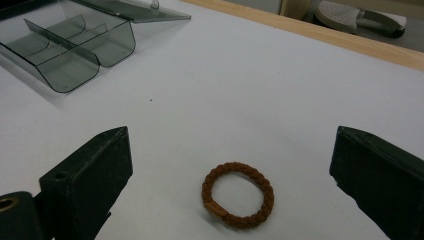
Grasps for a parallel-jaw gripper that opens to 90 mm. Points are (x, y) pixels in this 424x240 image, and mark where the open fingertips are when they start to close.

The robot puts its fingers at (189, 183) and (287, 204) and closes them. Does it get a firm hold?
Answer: Yes

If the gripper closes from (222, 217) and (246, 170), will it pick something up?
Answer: No

